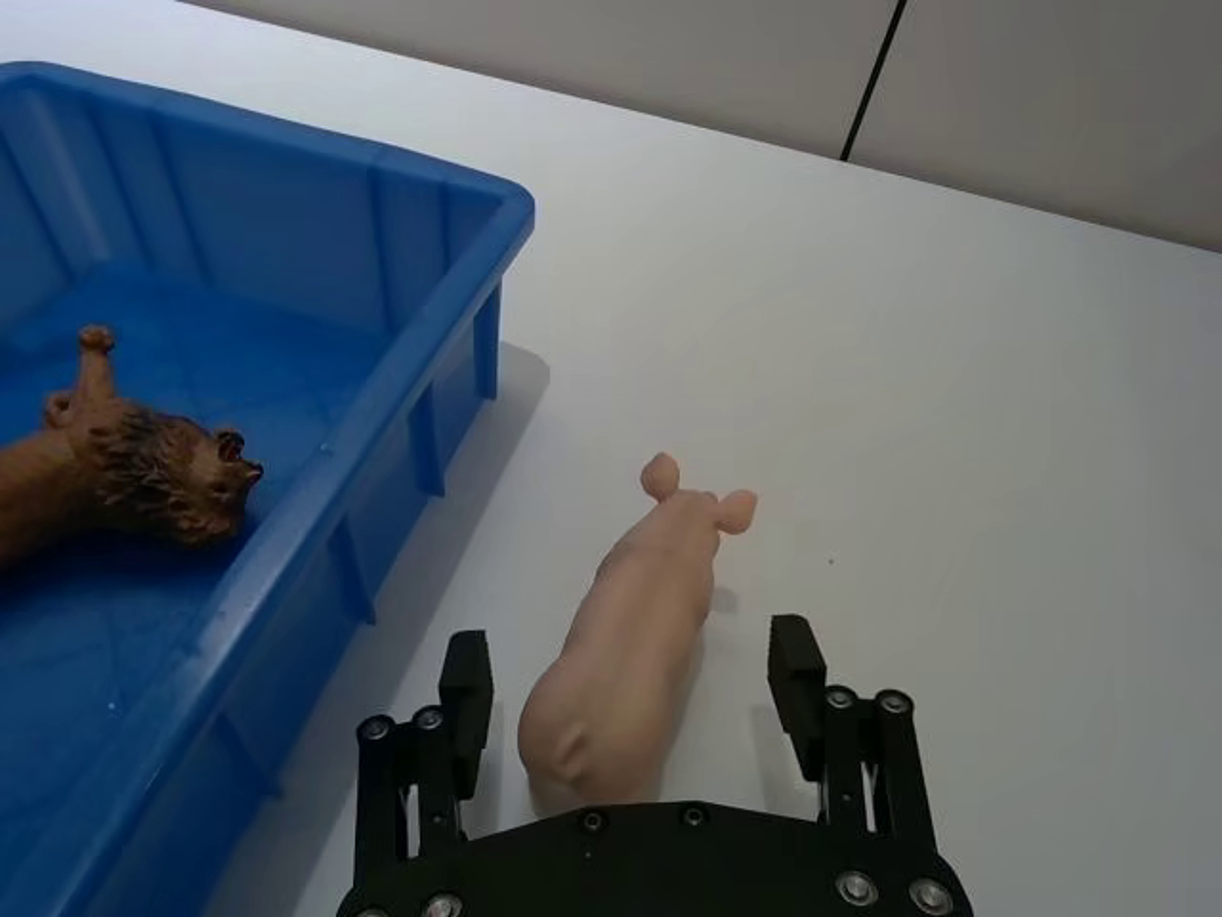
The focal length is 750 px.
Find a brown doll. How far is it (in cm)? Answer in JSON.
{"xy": [600, 715], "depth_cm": 14.8}
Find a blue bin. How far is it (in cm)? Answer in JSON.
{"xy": [294, 281], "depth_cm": 27.1}
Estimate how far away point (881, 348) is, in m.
0.323
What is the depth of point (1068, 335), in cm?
34.9
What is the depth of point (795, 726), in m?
0.155
